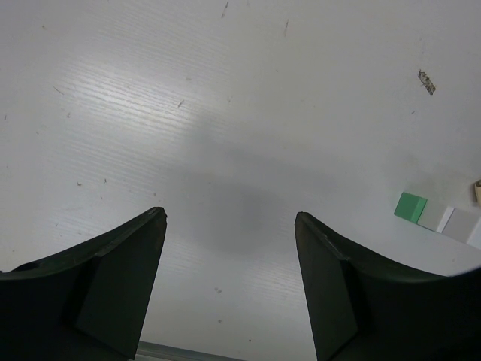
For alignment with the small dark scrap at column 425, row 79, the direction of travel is right.
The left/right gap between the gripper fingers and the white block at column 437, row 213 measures twenty-one centimetres right.
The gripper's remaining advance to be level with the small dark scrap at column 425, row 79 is twenty-two centimetres.
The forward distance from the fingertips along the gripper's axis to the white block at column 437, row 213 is nine centimetres.
